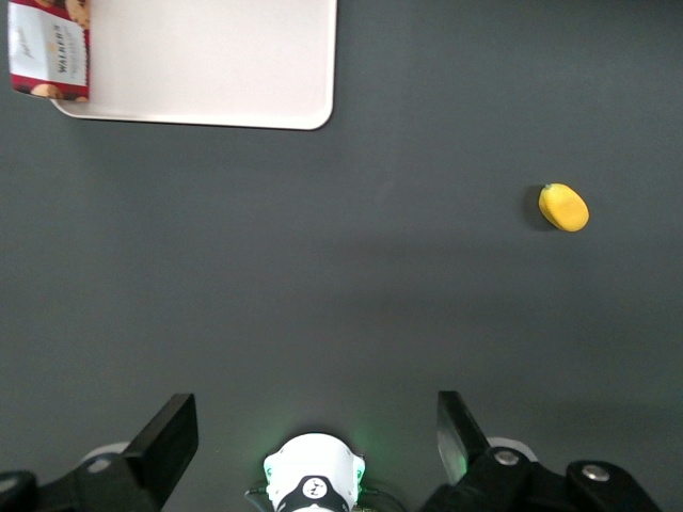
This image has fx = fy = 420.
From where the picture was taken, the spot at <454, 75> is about 0.554 m away.
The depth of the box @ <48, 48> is 0.487 m.
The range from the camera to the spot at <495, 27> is 0.540 m.
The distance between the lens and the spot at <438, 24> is 0.536 m.
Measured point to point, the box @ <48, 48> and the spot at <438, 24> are 0.477 m apart.
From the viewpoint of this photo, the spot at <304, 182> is 0.588 m away.
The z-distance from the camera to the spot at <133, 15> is 0.517 m.
